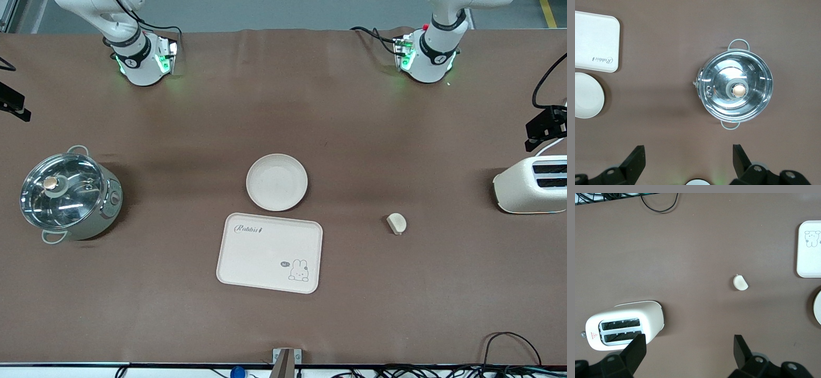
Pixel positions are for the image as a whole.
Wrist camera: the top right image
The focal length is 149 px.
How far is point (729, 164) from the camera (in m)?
0.683
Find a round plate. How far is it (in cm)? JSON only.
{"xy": [586, 96], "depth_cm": 64.5}
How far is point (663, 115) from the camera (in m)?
0.651
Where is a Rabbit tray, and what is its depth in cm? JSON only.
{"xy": [594, 42], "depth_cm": 60.3}
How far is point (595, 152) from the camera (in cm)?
69.6
